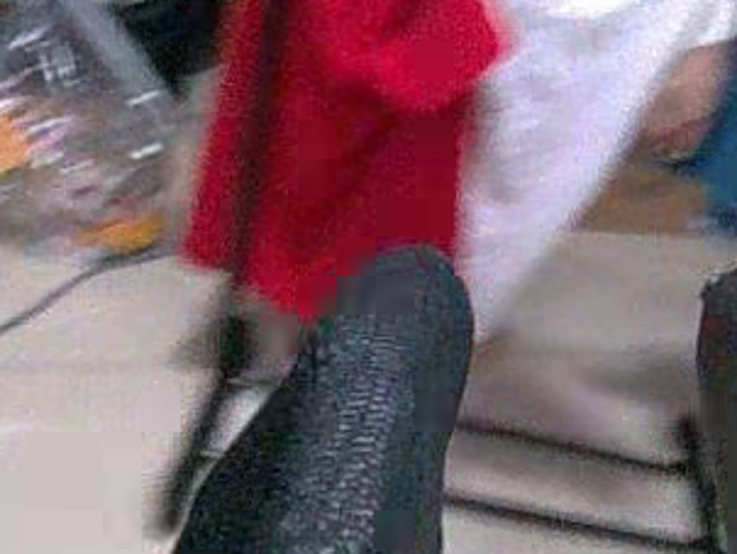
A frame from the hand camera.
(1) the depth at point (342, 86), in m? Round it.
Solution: ~0.91 m
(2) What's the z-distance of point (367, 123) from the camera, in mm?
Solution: ~918 mm
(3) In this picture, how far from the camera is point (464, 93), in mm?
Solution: ~865 mm
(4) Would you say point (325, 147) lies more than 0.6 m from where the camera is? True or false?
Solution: True
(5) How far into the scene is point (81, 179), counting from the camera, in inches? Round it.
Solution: ~53 in
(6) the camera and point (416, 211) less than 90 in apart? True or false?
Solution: True
